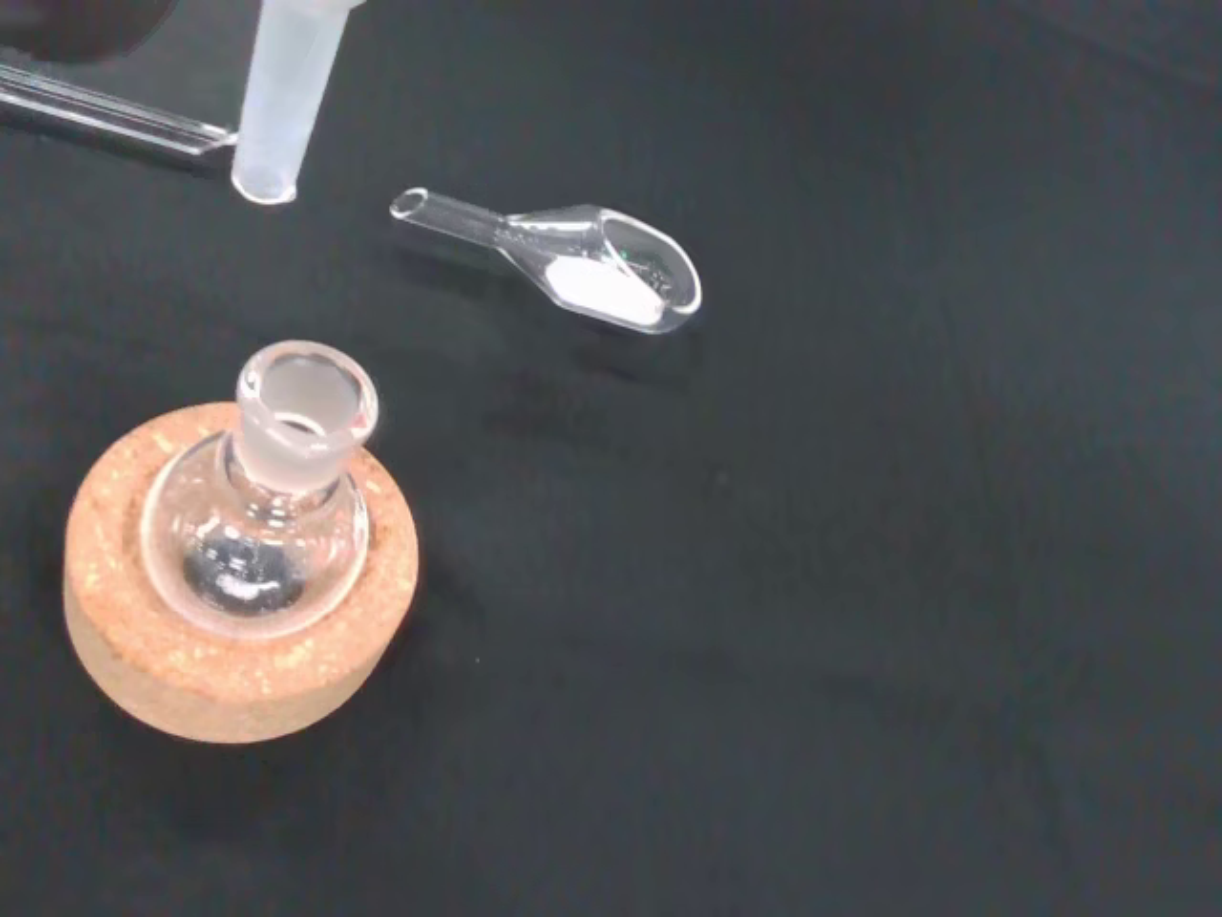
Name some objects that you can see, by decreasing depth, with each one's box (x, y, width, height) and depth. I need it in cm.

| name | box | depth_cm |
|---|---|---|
| glass weighing funnel | [391, 187, 312, 147] | 39.8 |
| round-bottom glass flask | [139, 342, 239, 296] | 25.4 |

